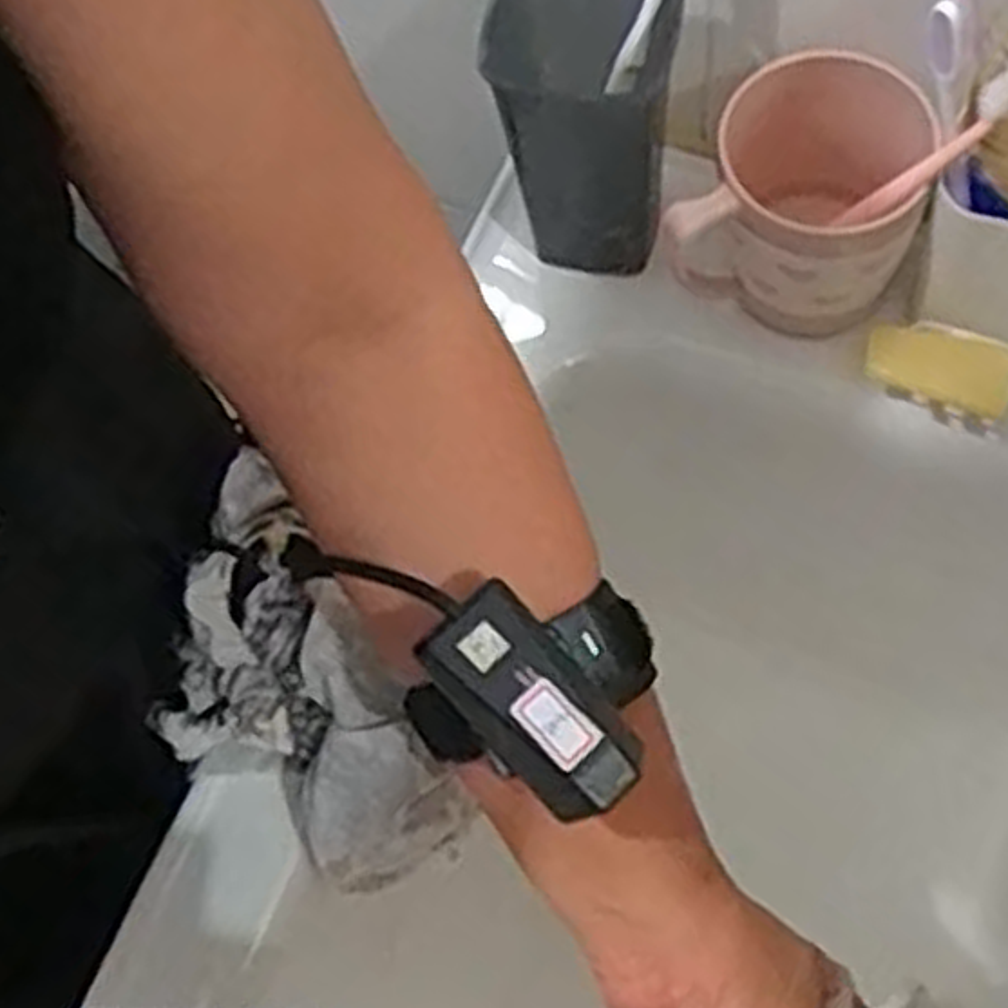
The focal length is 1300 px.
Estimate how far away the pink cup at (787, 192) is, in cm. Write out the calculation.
Opposite edges: (889, 64), (751, 317)
True size ~ 12.9 cm
Size in pixels = sqrt((889 - 751)**2 + (317 - 64)**2) = 288 px
Distance = focal length * true size / size in pixels = 1300 * 12.9 / 288 = 58.2 cm
